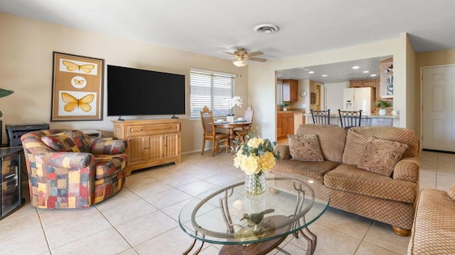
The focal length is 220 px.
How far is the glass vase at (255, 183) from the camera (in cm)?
174.5
